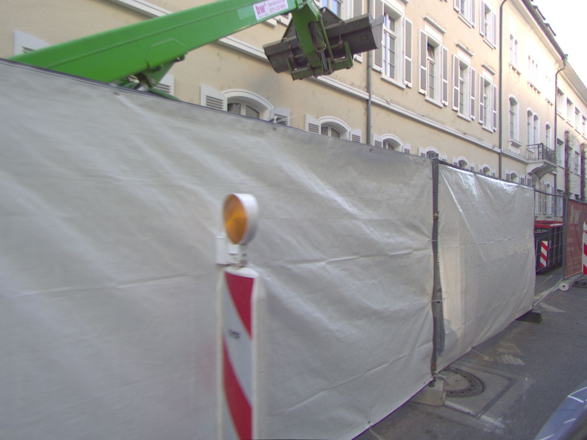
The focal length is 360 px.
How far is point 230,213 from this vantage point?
1423 millimetres

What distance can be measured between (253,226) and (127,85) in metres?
0.81

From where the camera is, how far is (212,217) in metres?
1.39

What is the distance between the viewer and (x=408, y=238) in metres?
2.74

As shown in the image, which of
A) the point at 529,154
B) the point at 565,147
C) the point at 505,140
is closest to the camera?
the point at 505,140

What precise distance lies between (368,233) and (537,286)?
7.82 metres

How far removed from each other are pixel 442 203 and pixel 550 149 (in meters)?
24.3

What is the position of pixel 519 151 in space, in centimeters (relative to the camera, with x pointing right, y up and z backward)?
(1261, 370, -2055)

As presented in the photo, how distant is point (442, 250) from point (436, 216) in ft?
0.95

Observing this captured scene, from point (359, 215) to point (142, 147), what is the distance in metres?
1.46

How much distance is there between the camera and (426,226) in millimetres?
2930

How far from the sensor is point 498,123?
18.3 meters

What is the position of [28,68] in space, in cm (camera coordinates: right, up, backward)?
(-82, 45, -110)

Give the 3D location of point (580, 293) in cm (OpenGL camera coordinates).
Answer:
(583, -144, -752)

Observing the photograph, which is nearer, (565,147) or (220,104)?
(220,104)

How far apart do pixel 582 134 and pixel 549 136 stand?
532 inches

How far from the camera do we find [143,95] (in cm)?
127

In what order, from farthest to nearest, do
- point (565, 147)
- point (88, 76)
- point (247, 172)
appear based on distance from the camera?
point (565, 147) → point (247, 172) → point (88, 76)

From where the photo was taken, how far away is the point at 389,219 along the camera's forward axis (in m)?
2.57

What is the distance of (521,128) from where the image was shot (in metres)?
21.1

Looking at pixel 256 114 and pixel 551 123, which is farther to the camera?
pixel 551 123

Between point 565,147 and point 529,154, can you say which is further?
point 565,147

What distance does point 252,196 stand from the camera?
5.91 feet
